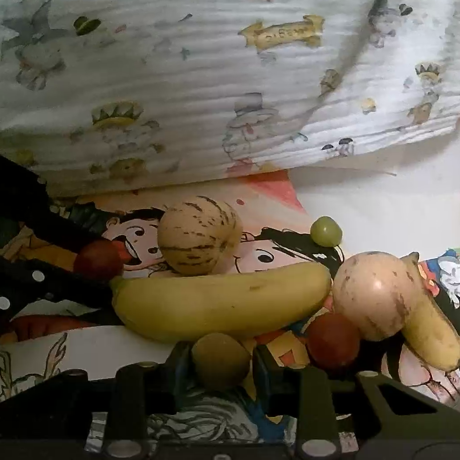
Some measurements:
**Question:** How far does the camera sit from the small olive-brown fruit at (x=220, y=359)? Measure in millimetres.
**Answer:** about 140 millimetres

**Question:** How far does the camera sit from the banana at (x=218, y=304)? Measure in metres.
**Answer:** about 0.168 metres

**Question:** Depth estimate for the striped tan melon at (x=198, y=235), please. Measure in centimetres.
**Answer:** about 19.1 centimetres

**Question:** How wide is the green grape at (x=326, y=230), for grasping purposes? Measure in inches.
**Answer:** about 1.1 inches

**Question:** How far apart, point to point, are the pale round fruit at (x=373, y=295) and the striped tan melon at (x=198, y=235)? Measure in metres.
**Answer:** about 0.104 metres

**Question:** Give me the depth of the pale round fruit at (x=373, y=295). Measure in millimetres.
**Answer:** about 165 millimetres

